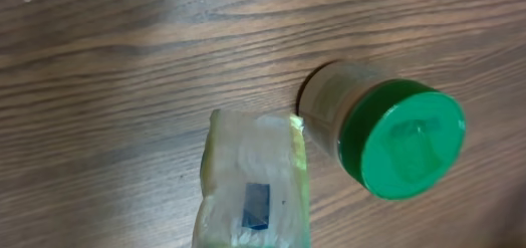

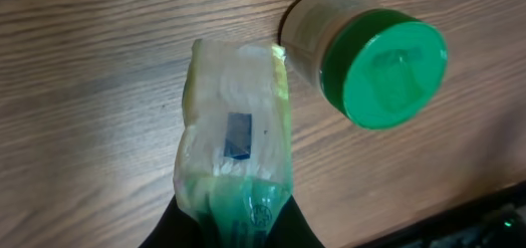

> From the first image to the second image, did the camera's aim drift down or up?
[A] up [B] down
B
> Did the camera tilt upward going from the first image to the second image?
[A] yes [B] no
B
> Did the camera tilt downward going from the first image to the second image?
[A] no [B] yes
B
